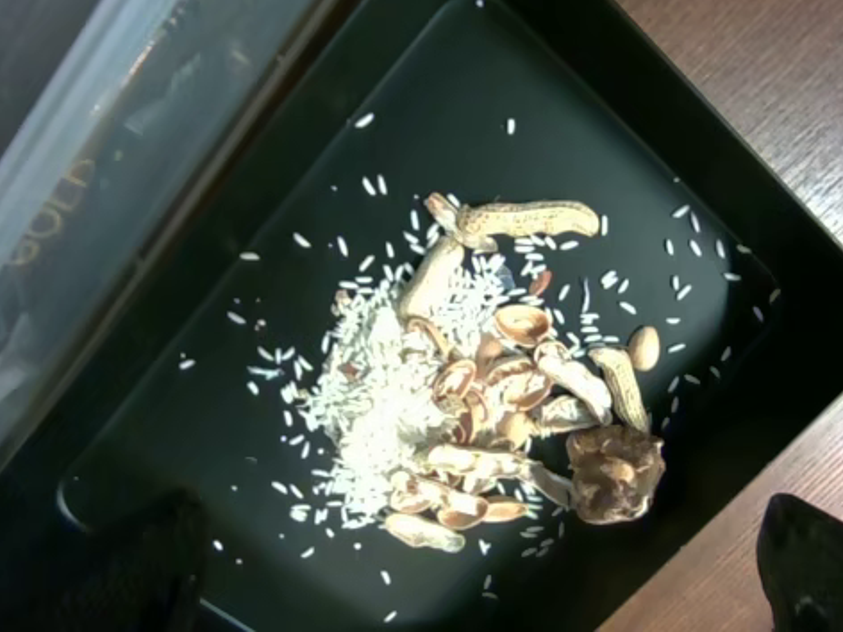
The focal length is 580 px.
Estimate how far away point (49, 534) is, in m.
0.215
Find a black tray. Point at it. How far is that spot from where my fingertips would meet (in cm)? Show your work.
Where the fingertips would meet: pixel (479, 521), depth ≈ 9.5 cm
Black tray: pixel (440, 61), depth ≈ 19.5 cm
Ahead = object depth - fingertip depth = 19.5 - 9.5 = 10.0 cm
Right of the fingertips ≈ -1.3 cm
Down from the fingertips ≈ -11.8 cm
Straight-line distance = √(ahead² + right² + down²) = √(10.0² + (-1.3)² + (-11.8)²) = 15.5 cm
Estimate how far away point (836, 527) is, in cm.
7.8
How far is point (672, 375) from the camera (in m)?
0.225
